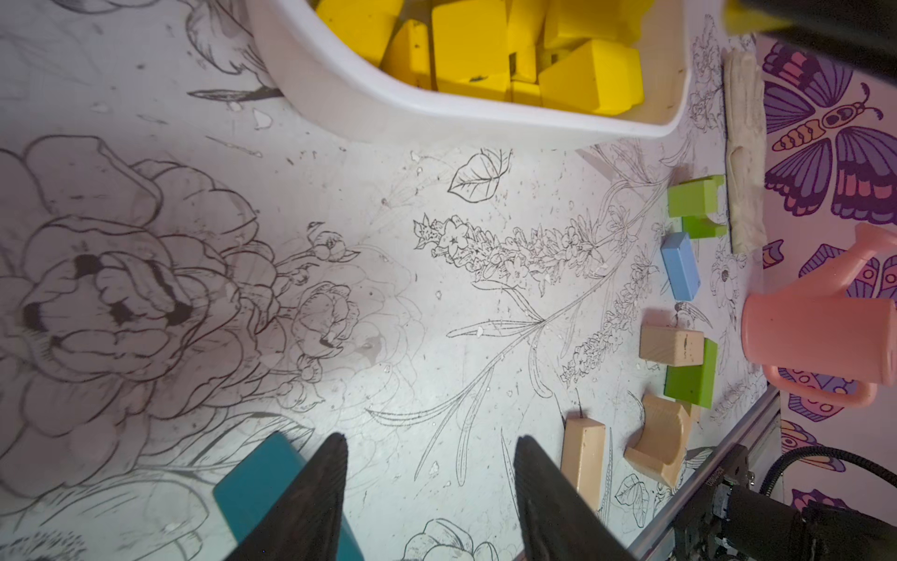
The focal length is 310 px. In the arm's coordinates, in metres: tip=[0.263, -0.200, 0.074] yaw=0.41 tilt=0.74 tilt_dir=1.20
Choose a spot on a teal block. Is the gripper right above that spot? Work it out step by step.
Teal block: at (257, 480)
Spot straight below the gripper: (358, 392)
Error right in the image ≈ -0.043 m
Error up in the image ≈ -0.023 m
Image right, in the arm's axes = (cos(yaw), sin(yaw)) = (cos(0.41), sin(0.41)) = (0.917, 0.399)
Image up, in the arm's axes = (-sin(yaw), cos(yaw)) = (-0.399, 0.917)
Move = error right * image right + error up * image up = -0.043 * (0.917, 0.399) + (-0.023) * (-0.399, 0.917) = (-0.030, -0.038) m
Goal = tip + move = (0.263, -0.200) + (-0.030, -0.038) = (0.233, -0.238) m
Distance to move = sqrt((-0.030)^2 + (-0.038)^2) = 0.048 m
Lined up (within 0.02 m)? 0.048 >= 0.02, so no
